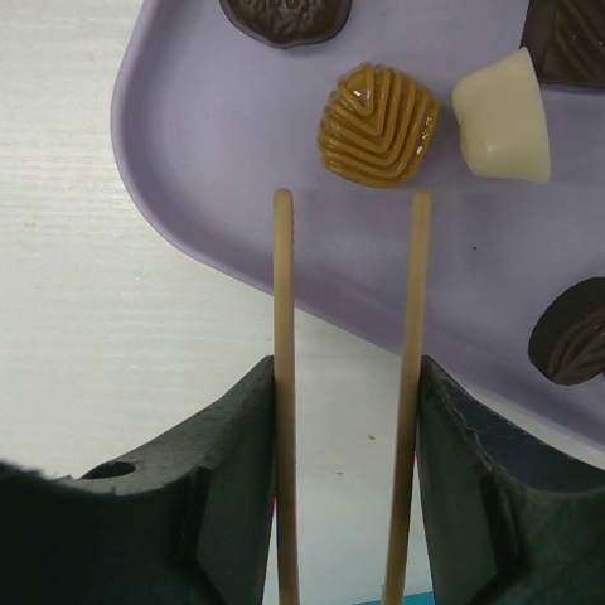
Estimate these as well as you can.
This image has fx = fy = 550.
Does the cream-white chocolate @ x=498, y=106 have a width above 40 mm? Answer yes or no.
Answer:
No
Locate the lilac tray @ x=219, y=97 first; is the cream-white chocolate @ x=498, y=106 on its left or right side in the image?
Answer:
Right
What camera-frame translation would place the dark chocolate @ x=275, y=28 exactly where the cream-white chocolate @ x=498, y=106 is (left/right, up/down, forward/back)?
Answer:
Right by 49 mm, then down by 17 mm, then forward by 1 mm
